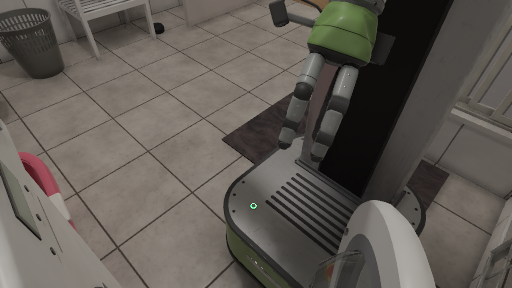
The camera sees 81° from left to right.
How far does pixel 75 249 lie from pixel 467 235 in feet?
3.824

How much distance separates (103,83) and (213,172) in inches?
35.17

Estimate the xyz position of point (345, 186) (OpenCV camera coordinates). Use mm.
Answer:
(244, 116, 818)

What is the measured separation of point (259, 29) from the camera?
211.3cm

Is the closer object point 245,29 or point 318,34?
point 318,34

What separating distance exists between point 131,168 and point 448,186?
1255 millimetres

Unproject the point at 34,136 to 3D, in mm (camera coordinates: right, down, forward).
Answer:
(-979, -33, 1326)

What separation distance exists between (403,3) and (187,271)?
88.2cm

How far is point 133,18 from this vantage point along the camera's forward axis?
2.170 m

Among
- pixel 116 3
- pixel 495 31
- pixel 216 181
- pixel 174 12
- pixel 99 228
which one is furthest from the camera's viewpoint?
pixel 174 12

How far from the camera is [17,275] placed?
124 millimetres

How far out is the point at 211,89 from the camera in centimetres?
159.6

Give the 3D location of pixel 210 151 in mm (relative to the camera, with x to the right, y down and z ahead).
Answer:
(-194, 32, 1279)

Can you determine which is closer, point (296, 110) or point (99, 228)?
point (296, 110)

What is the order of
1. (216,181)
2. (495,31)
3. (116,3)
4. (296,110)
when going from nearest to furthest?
(296,110) → (495,31) → (216,181) → (116,3)

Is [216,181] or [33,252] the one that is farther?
[216,181]

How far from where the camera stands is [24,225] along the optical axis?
0.560 ft

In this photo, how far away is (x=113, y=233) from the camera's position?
1007 mm

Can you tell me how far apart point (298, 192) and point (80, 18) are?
153.7 centimetres

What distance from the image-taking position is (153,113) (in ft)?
4.753

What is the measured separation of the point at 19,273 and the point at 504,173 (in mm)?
1384

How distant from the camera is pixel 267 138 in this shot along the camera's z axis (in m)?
1.333

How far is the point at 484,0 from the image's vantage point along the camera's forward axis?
414mm
